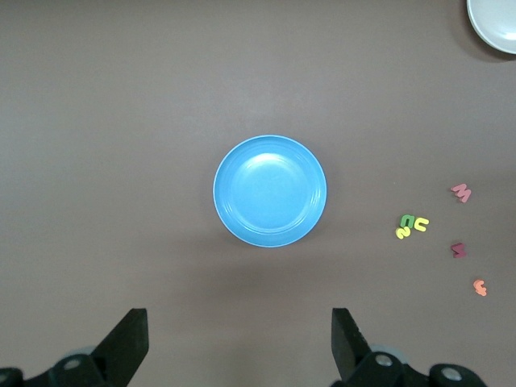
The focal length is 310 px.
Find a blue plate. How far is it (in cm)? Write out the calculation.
Location: (269, 185)
Edge pixels: (214, 191), (326, 191)
Size in the image = 326 - 214 = 112 px
True size ≈ 19.6 cm
Depth = focal length * true size / size in the image = 310 * 19.6 / 112 = 54.2 cm
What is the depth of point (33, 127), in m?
0.559
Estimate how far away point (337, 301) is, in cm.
59.5
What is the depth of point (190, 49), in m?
0.543
